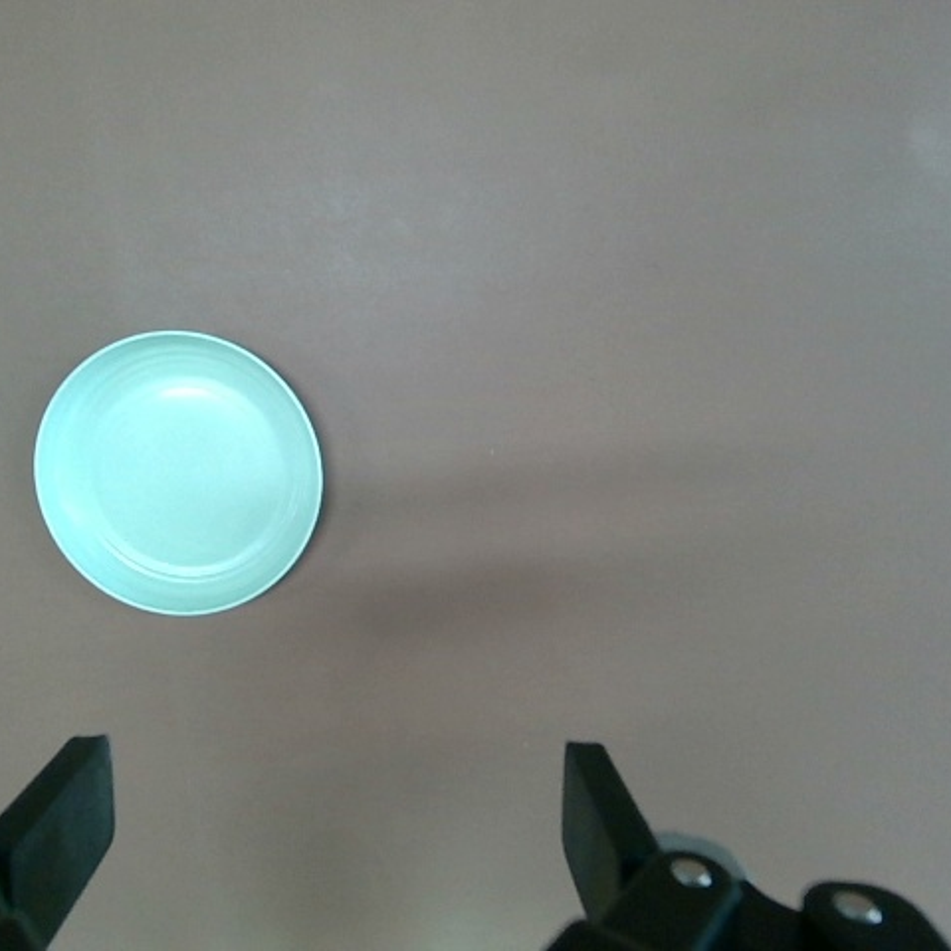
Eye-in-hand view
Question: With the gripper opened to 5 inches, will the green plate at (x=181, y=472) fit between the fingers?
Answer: No.

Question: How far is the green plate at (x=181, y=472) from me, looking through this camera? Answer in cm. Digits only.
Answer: 54.6

